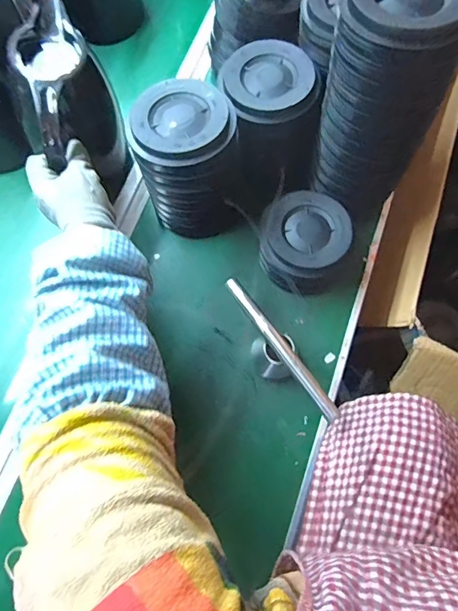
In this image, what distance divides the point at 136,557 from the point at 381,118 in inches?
18.52

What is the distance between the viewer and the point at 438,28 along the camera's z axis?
36.4 cm

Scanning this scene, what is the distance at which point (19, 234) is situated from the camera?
2.037 feet

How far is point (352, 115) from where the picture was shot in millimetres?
462

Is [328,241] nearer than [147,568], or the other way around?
[147,568]

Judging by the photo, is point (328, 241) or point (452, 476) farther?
point (328, 241)

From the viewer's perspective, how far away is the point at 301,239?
544 mm

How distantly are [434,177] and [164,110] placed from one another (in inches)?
18.17

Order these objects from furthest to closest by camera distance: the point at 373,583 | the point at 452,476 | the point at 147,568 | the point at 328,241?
the point at 328,241, the point at 452,476, the point at 373,583, the point at 147,568

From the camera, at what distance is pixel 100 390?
1.057 feet

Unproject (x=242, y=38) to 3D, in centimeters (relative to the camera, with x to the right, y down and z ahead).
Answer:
(1.8, -36.4, 58.4)

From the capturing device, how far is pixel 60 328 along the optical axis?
355mm

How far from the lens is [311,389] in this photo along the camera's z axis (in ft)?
1.617

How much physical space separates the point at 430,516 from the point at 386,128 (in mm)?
419

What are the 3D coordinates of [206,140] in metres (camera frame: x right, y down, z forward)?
(-0.024, -0.177, 0.459)

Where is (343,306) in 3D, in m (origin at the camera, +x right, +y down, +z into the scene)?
(0.157, 0.002, 0.586)

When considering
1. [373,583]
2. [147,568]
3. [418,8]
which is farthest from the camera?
[418,8]

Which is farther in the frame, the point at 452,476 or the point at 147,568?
the point at 452,476

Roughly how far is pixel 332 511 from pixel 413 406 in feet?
0.482

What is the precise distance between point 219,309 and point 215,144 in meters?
0.210

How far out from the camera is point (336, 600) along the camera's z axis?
0.817 ft

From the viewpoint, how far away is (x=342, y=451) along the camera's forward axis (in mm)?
487

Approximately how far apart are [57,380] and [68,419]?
0.037 metres
